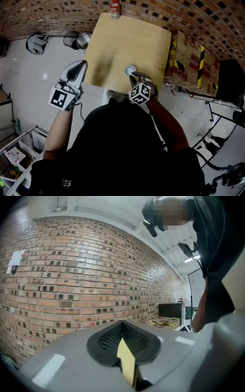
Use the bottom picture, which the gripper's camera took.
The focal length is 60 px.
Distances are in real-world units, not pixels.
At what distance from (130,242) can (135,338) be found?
4.060 feet

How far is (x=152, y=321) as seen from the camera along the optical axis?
0.817m

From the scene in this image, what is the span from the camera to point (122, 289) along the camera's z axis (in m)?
0.672

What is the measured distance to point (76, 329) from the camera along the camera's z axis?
0.406 meters

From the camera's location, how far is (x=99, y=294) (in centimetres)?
54.4

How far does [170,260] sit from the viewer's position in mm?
2259

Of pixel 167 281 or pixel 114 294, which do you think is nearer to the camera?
pixel 114 294

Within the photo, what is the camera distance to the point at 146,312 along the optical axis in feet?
2.808

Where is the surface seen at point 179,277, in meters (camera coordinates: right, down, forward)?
(3.461, -0.965, 2.833)

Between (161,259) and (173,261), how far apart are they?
1.554 m

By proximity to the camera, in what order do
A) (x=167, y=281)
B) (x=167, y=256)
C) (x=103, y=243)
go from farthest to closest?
(x=167, y=256), (x=167, y=281), (x=103, y=243)

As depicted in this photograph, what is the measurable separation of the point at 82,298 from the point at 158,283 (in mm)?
1321

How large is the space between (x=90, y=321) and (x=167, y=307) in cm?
115.0

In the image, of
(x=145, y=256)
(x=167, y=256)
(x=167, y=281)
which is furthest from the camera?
(x=167, y=256)

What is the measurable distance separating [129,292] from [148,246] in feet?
4.658

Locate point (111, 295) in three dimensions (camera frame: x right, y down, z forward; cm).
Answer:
(-10.5, 2.0, 60.4)

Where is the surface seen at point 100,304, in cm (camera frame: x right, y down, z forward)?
(-20.3, 9.7, 53.8)

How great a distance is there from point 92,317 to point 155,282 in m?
1.169

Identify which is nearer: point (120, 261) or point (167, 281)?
point (120, 261)

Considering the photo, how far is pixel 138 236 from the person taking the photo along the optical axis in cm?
106.1

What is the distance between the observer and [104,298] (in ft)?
1.847

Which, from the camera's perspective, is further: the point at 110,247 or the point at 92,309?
the point at 110,247

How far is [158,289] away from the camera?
111.9cm
